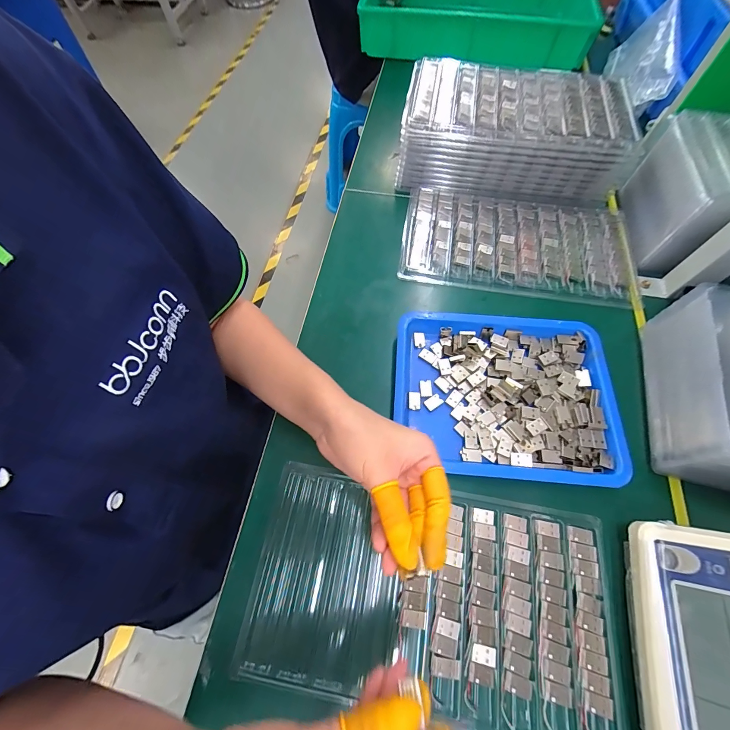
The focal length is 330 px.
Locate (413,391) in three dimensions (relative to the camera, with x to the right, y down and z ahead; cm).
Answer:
(5.2, 2.8, 35.3)

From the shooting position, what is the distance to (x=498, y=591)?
276 mm

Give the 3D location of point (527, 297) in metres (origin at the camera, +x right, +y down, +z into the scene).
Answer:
(0.200, -0.083, 0.409)

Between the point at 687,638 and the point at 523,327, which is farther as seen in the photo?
the point at 523,327

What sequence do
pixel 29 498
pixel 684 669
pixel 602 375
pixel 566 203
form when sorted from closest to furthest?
pixel 29 498
pixel 684 669
pixel 602 375
pixel 566 203

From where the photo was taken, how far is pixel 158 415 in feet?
0.70

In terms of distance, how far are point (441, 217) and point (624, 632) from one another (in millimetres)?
470

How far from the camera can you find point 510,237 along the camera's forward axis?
445 mm

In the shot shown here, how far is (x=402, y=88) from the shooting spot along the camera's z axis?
0.67 meters

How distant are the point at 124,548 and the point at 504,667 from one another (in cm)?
28.7

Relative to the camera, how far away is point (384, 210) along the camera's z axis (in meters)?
0.49

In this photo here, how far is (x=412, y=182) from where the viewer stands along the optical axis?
1.630ft

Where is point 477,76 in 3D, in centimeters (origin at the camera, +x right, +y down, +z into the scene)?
(15.7, -40.1, 46.2)

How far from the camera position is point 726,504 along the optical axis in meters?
0.32

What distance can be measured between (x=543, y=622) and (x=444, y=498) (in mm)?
147

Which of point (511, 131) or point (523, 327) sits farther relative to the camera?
point (511, 131)

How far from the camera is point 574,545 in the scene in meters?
0.29

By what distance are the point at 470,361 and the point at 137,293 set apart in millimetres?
305

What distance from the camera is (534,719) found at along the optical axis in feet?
0.80

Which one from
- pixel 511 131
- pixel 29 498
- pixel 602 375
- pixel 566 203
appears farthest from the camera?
pixel 566 203

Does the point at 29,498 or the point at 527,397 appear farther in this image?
the point at 527,397

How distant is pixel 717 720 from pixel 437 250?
0.46m

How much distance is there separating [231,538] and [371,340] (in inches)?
10.43
